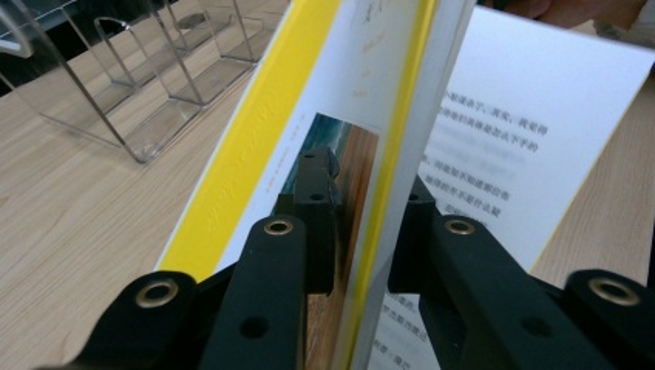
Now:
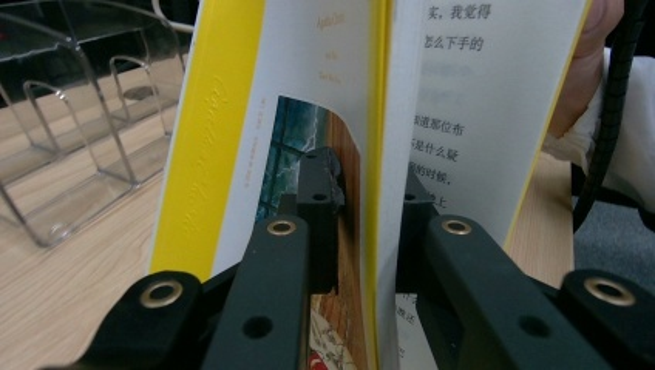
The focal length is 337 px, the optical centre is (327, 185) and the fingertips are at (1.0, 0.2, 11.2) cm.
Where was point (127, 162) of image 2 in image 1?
[193, 86]
